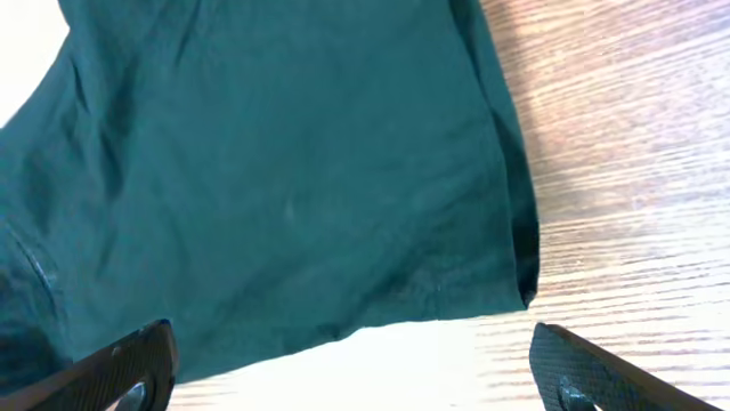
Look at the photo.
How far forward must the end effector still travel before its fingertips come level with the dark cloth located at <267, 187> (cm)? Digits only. 15.1
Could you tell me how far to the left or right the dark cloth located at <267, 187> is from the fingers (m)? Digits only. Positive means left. +0.062
